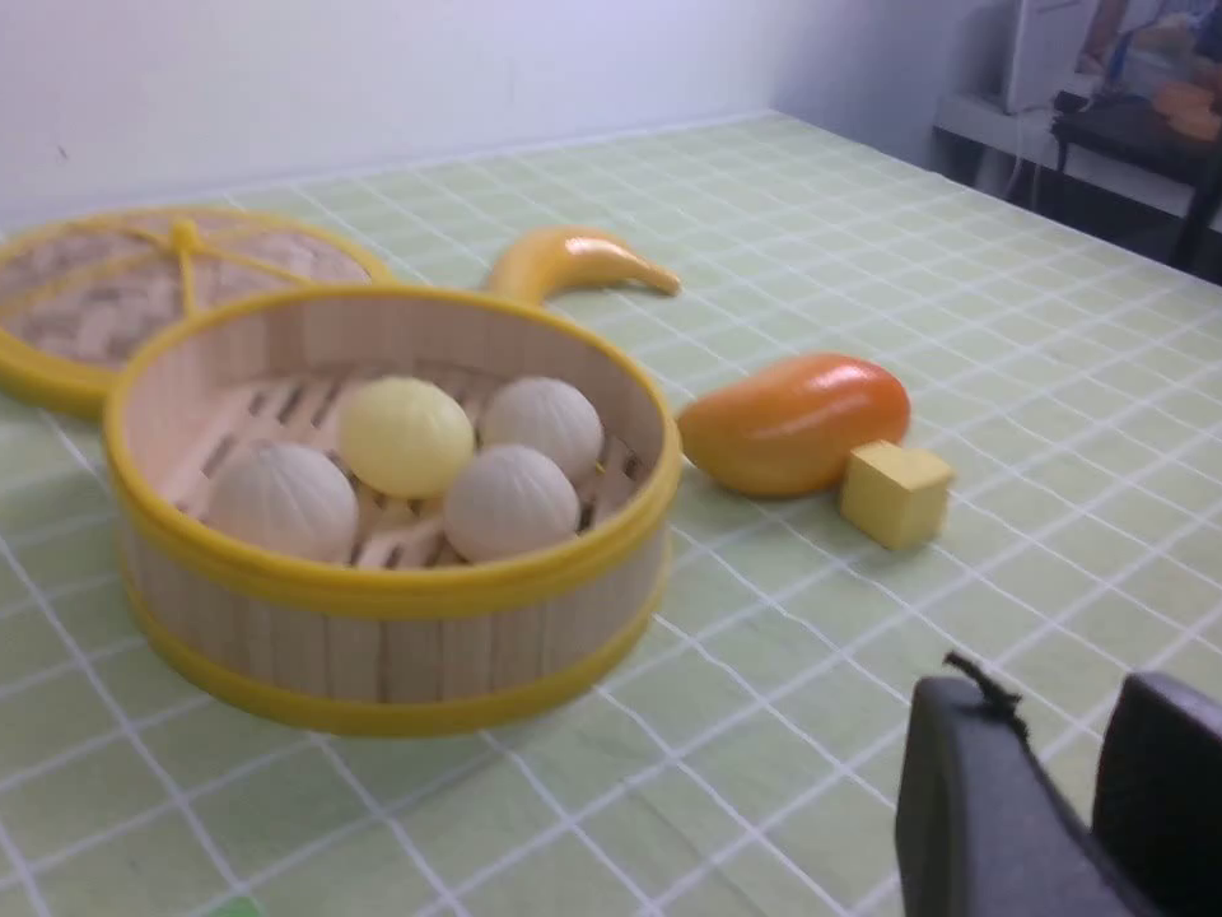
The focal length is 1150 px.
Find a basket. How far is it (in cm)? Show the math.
Location: (400, 645)
Opposite edges: (121, 510), (666, 510)
Span in the image = 666 − 121 = 545 px
Physical span ≈ 19.0 cm
Depth = focal length × physical span / span in the image = 1150 × 19.0 / 545 = 40.1 cm
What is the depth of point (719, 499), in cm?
54.4
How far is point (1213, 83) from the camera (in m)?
1.24
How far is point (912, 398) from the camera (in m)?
0.66
